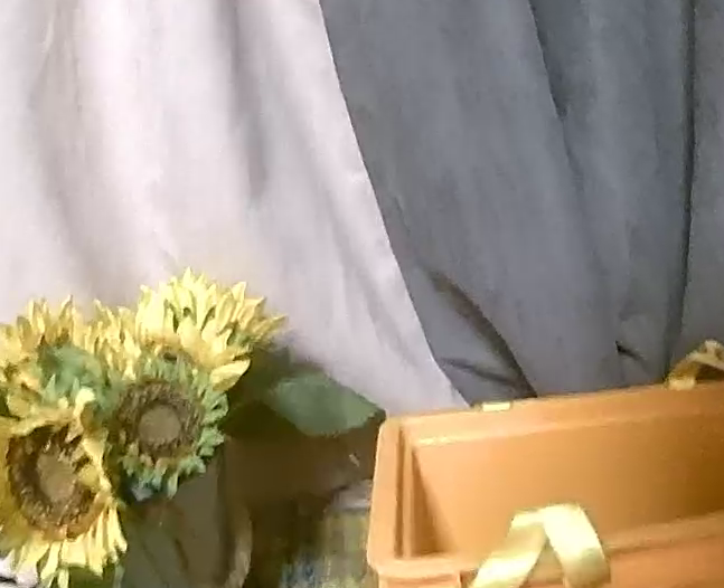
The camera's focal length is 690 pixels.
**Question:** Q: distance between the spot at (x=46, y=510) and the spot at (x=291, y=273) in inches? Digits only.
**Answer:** 10

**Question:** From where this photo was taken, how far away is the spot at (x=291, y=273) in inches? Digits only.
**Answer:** 20

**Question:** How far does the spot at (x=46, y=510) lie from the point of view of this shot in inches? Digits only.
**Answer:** 12

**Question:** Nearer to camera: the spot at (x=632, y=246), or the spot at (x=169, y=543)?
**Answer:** spot at (x=169, y=543)

